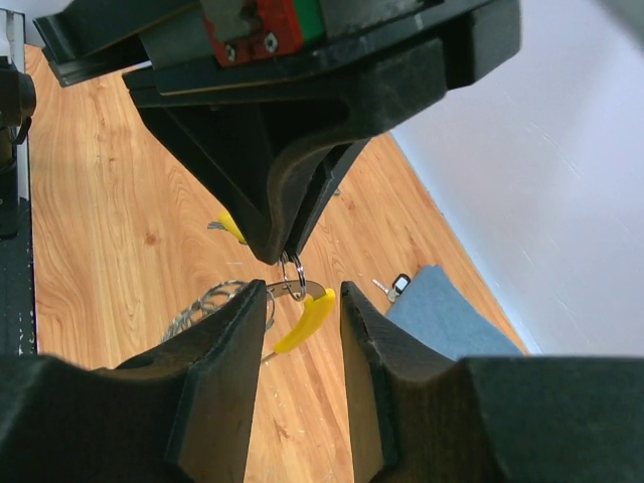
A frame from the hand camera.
(1) The spot at pixel (450, 283) — depth?
Solution: 67.3cm
(2) I need the actual distance from the spot at pixel (626, 47) to the spot at pixel (314, 399), not the on-screen one.
Solution: 68.7cm
(3) the spot at pixel (574, 119) or the spot at pixel (474, 107) nearer to camera
Solution: the spot at pixel (574, 119)
(4) Estimate the camera's range to the spot at pixel (626, 47).
Solution: 59.1cm
